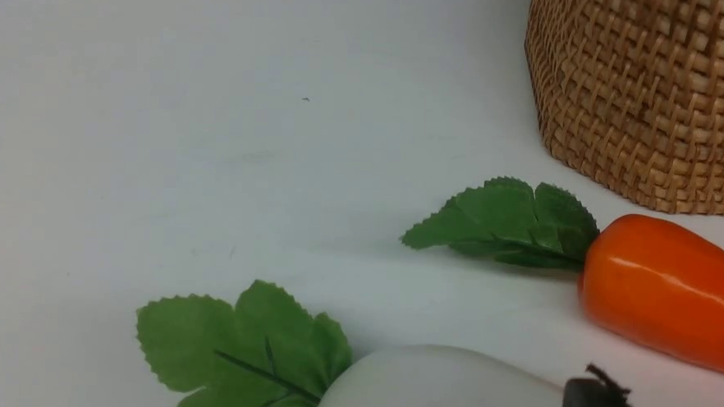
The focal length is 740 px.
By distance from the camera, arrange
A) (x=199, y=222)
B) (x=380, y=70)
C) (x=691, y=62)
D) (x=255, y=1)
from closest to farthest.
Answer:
(x=691, y=62) < (x=199, y=222) < (x=380, y=70) < (x=255, y=1)

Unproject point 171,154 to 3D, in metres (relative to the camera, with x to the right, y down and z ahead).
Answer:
(-0.085, -0.021, 0.335)

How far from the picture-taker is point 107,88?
37.2cm

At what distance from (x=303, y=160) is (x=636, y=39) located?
5.79 inches

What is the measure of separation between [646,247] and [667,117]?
0.213 ft

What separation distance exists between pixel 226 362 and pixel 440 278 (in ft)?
0.29

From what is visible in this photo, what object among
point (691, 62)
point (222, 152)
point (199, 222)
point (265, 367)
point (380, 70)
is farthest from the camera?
point (380, 70)

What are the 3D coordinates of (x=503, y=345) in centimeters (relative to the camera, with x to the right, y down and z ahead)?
(5.0, 5.1, 26.0)

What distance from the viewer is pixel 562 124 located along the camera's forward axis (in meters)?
0.33

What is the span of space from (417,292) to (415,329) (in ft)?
0.06

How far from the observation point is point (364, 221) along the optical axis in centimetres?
30.6

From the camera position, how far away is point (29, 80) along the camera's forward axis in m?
0.37

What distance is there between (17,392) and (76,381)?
0.02m

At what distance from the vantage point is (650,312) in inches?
9.70

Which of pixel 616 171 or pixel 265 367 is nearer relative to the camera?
pixel 265 367

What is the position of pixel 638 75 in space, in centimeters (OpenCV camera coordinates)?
(10.8, -5.0, 29.1)

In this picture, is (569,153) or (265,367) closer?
(265,367)

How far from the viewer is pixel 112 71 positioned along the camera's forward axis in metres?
0.38

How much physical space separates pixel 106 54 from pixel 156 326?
20.8cm

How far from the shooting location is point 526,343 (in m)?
0.26

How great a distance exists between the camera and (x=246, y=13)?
43.3 cm

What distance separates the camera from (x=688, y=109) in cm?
28.1
